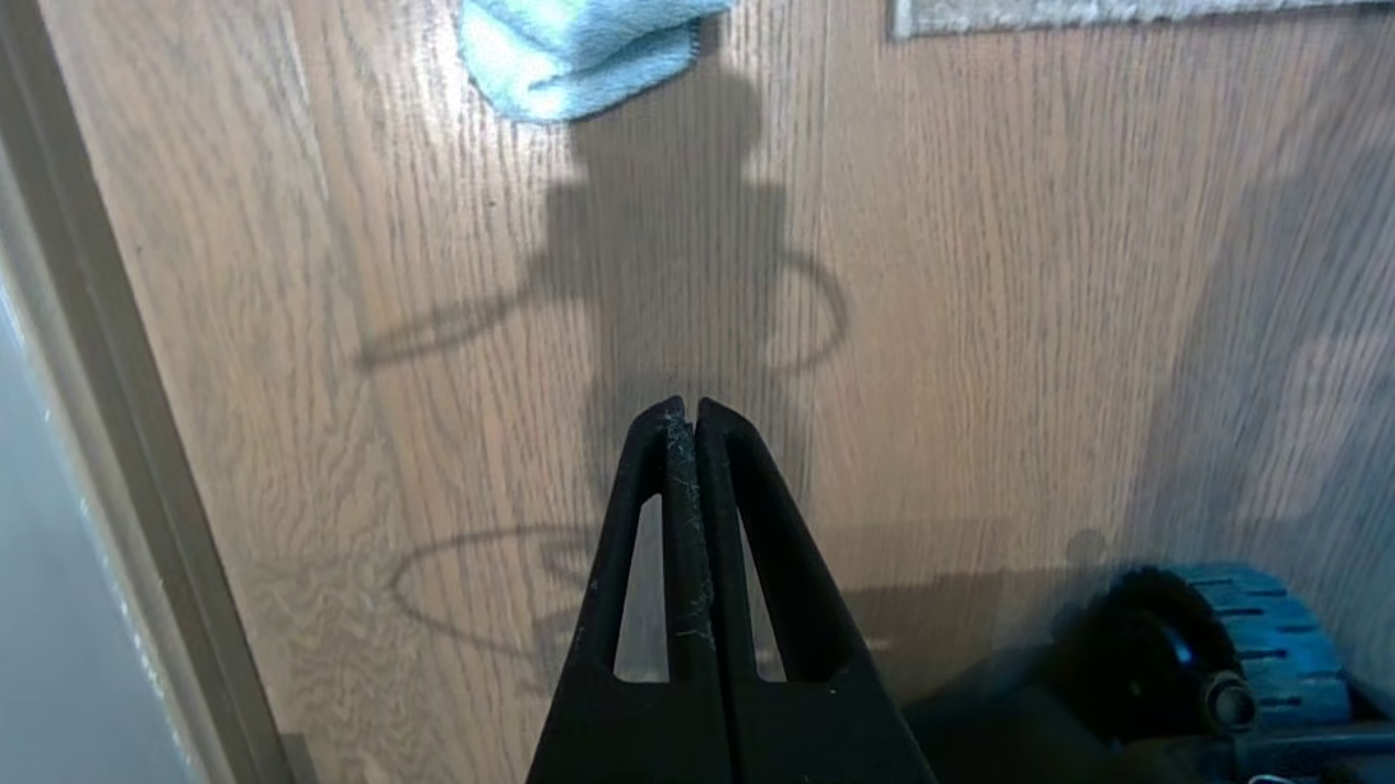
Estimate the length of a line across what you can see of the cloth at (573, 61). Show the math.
True size ≈ 10.6 cm
Opposite edges: (464, 61), (691, 61)
Apparent size = 691 − 464 = 227 px
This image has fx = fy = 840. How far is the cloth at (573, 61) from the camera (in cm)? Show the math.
Distance = focal length × true size / apparent size = 840 × 10.6 / 227 = 39.2 cm
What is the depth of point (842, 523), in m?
0.521
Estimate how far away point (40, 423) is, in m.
0.394
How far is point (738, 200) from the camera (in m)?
0.433
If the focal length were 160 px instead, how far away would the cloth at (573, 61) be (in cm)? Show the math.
Distance = focal length × true size / apparent size = 160 × 10.6 / 227 = 7.5 cm
